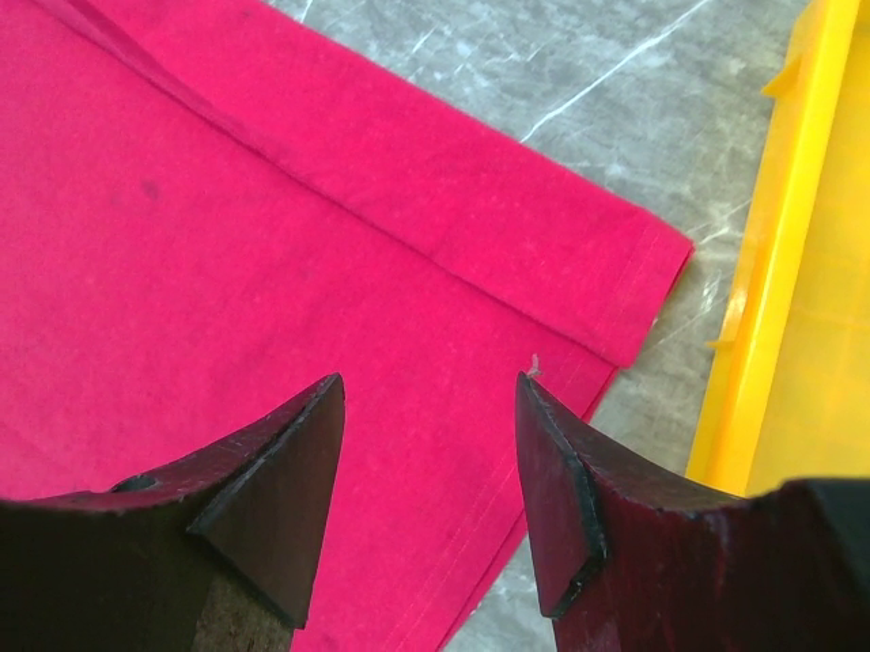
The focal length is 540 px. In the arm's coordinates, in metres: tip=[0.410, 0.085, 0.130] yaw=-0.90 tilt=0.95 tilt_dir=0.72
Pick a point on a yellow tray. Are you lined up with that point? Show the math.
Yellow tray: at (786, 404)
Spot straight below the gripper: (453, 378)
Error right in the image ≈ 0.159 m
Error up in the image ≈ -0.012 m
Image right, in the arm's axes = (cos(yaw), sin(yaw)) = (cos(-0.90), sin(-0.90)) = (0.622, -0.783)
Image up, in the arm's axes = (-sin(yaw), cos(yaw)) = (0.783, 0.622)
Move = error right * image right + error up * image up = 0.159 * (0.622, -0.783) + (-0.012) * (0.783, 0.622) = (0.090, -0.132) m
Target = tip + move = (0.410, 0.085) + (0.090, -0.132) = (0.500, -0.047) m
Distance to move = sqrt(0.090^2 + (-0.132)^2) = 0.160 m
Lined up (within 0.02 m)? 0.160 >= 0.02, so no
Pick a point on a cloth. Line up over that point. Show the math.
Cloth: at (246, 216)
Spot straight below the gripper: (453, 378)
Error right in the image ≈ -0.106 m
Error up in the image ≈ 0.083 m
Image right, in the arm's axes = (cos(yaw), sin(yaw)) = (cos(-0.90), sin(-0.90)) = (0.622, -0.783)
Image up, in the arm's axes = (-sin(yaw), cos(yaw)) = (0.783, 0.622)
Move = error right * image right + error up * image up = -0.106 * (0.622, -0.783) + 0.083 * (0.783, 0.622) = (-0.001, 0.135) m
Target = tip + move = (0.410, 0.085) + (-0.001, 0.135) = (0.409, 0.220) m
Distance to move = sqrt((-0.001)^2 + 0.135^2) = 0.135 m
Lined up before the move (within 0.02 m)? 0.135 >= 0.02, so no
